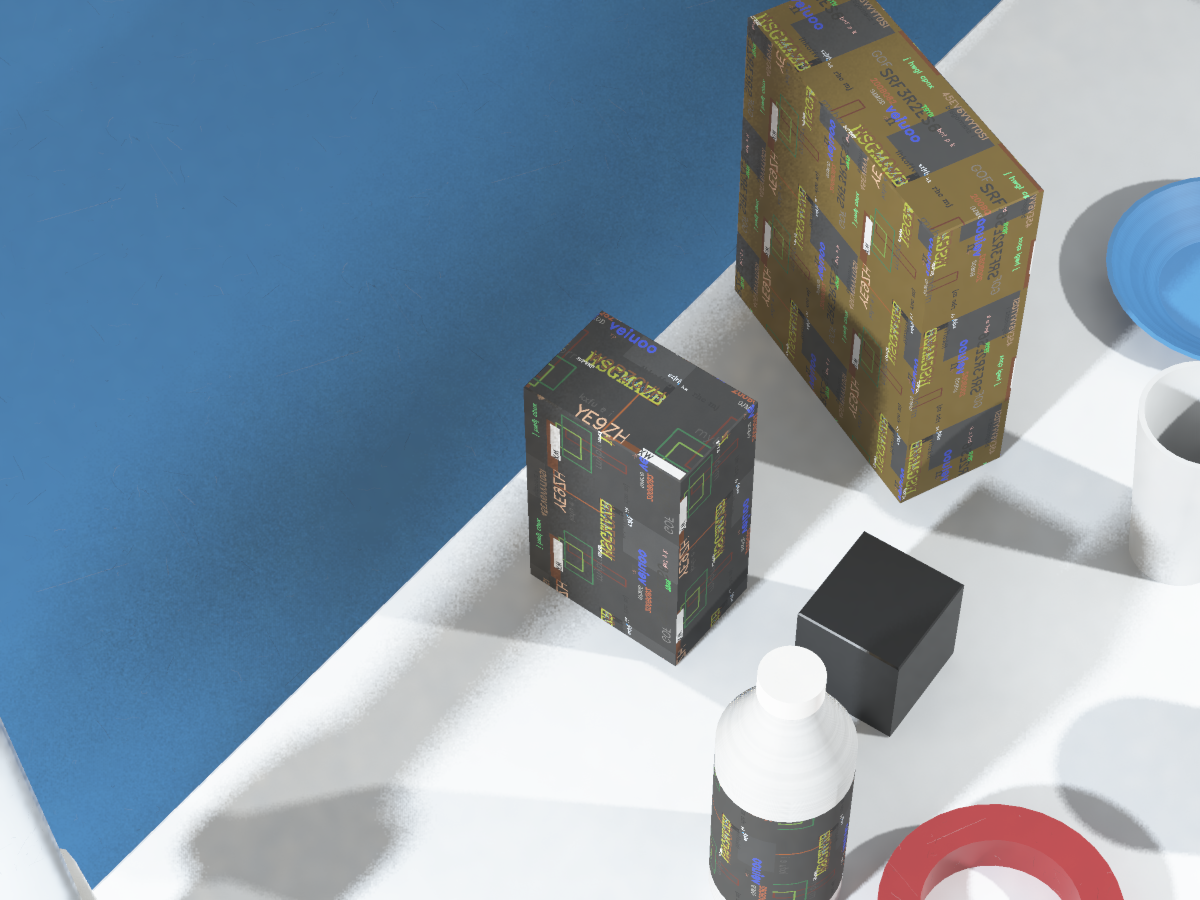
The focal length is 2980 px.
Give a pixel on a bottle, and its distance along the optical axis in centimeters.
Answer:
(782,785), 130.4 centimeters

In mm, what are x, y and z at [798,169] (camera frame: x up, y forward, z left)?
(142, 1505, -100)

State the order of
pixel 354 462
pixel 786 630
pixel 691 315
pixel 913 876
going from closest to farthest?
pixel 913 876
pixel 786 630
pixel 691 315
pixel 354 462

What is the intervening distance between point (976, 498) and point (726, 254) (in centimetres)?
102.6

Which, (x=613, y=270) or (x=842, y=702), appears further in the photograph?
(x=613, y=270)

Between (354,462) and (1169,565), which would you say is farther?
(354,462)

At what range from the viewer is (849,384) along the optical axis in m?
1.557

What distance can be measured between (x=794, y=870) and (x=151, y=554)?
1.115 m

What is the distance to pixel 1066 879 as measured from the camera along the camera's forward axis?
1.399 metres

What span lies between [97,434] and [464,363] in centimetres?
30.9

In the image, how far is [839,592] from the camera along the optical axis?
145.1 centimetres

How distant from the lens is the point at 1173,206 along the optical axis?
1666 millimetres

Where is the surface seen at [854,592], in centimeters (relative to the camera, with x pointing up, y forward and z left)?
(-6.9, 145.1, -12.4)

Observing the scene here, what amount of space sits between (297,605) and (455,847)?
92.5 cm

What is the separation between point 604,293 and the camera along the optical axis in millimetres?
2539

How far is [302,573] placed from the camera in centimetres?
236.0

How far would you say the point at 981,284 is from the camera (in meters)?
1.446

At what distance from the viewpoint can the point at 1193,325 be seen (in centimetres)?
162.9
